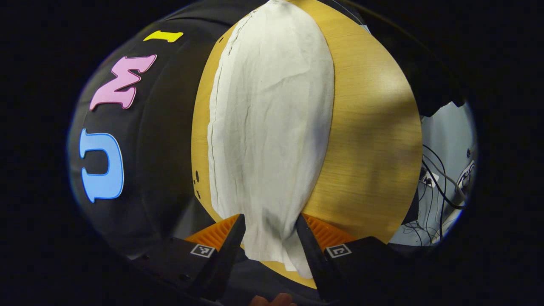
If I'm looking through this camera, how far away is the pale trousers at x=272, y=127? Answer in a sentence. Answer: The depth is 6.6 inches.
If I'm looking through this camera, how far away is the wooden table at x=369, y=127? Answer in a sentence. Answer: The depth is 3.5 inches.
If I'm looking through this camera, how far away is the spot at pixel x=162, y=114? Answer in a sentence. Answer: The depth is 18.6 inches.
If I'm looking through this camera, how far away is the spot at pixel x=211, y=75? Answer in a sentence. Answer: The depth is 16.2 inches.
